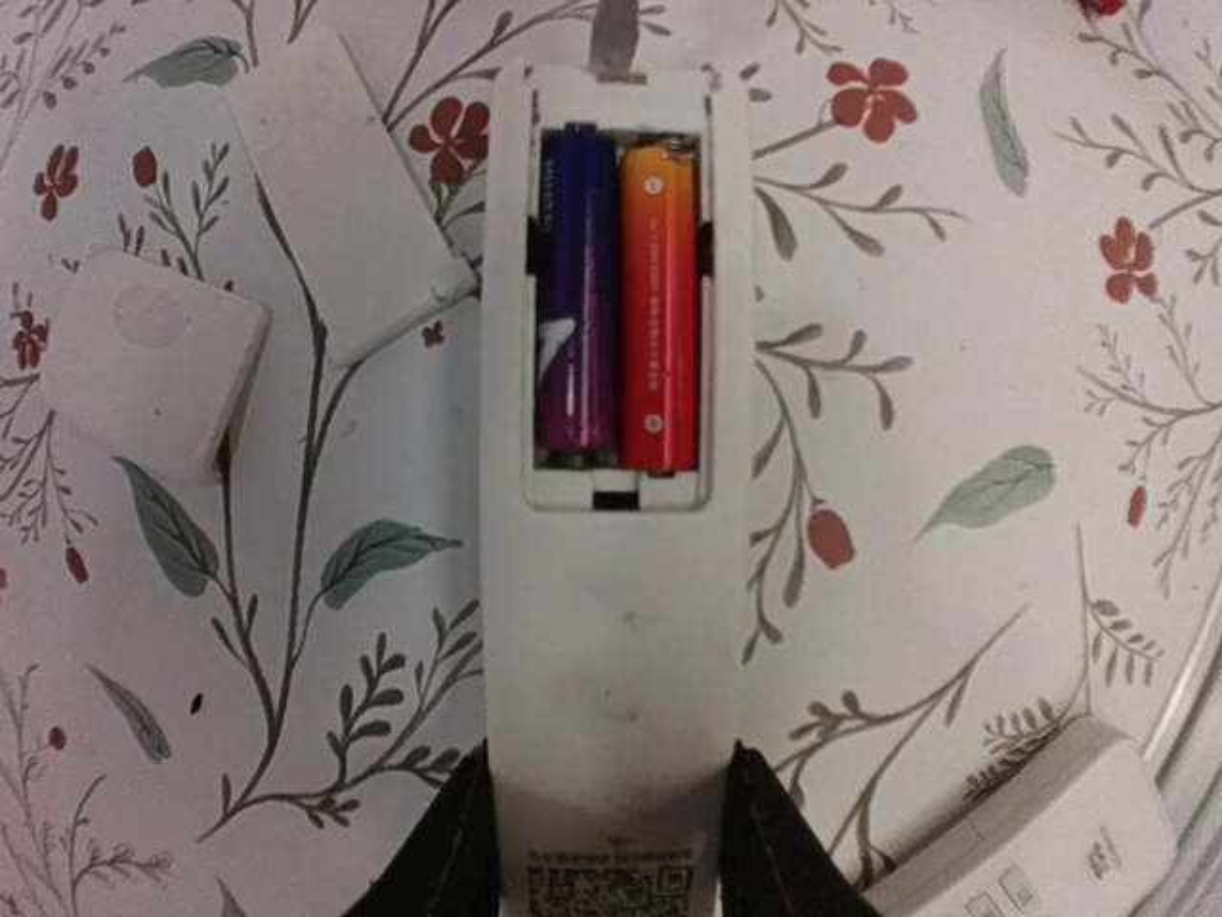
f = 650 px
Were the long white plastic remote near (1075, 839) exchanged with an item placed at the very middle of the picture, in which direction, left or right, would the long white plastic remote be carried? Left
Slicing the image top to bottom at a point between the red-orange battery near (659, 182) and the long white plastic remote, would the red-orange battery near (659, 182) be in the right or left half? Left
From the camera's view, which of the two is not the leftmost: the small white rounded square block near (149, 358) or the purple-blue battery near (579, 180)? The purple-blue battery
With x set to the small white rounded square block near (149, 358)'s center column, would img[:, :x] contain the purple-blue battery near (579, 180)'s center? No
